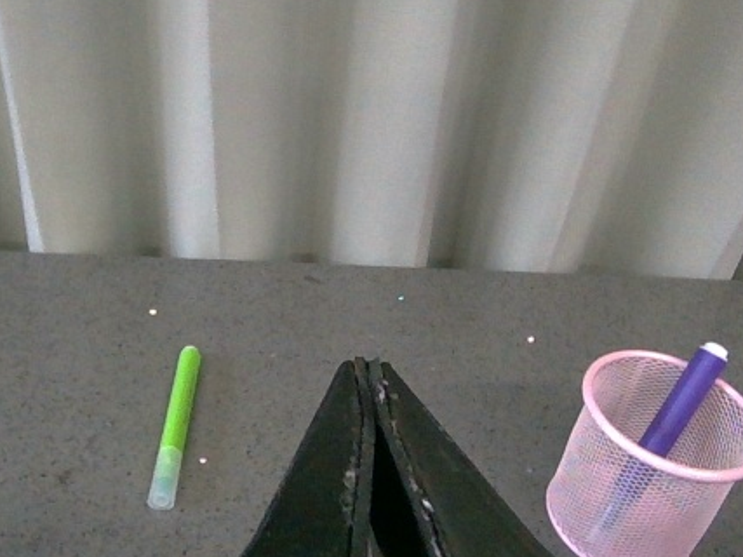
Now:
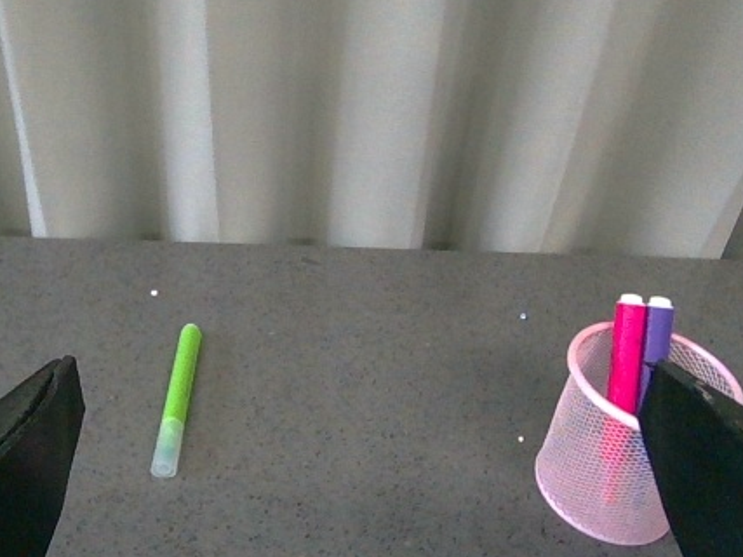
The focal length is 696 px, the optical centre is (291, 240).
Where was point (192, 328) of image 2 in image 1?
[191, 350]
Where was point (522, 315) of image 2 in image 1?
[530, 338]
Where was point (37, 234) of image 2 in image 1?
[34, 248]
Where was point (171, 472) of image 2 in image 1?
[168, 504]
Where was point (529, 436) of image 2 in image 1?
[539, 467]
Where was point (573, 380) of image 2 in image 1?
[587, 412]
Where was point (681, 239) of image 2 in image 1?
[691, 259]
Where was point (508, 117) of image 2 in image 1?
[517, 134]
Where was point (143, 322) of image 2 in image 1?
[141, 343]
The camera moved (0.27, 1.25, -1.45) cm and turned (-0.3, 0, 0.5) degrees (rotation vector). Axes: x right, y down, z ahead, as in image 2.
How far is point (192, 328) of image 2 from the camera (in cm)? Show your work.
In image 1: (191, 350)
Lens distortion: small
Corrected for the turn = (191, 350) rotated by (0.3, 0, -0.5) degrees = (192, 347)
Shift in y = 347 - 328 = 19 px
Pixels from centre = 347 - 240 = 107 px
Depth = (focal length * move down - pixels from centre * move ahead) / shift = (696 * 1.25 - 107 * (-1.45)) / 19 = (870 - (-155.15)) / 19 = 1025.15 / 19 = 54.0 cm
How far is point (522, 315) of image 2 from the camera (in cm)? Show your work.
In image 1: (530, 338)
Lens distortion: small
Corrected for the turn = (530, 338) rotated by (0.3, 0, -0.5) degrees = (531, 332)
Shift in y = 332 - 315 = 17 px
Pixels from centre = 332 - 240 = 92 px
Depth = (focal length * move down - pixels from centre * move ahead) / shift = (696 * 1.25 - 92 * (-1.45)) / 17 = (870 - (-133.4)) / 17 = 1003.4 / 17 = 59.0 cm
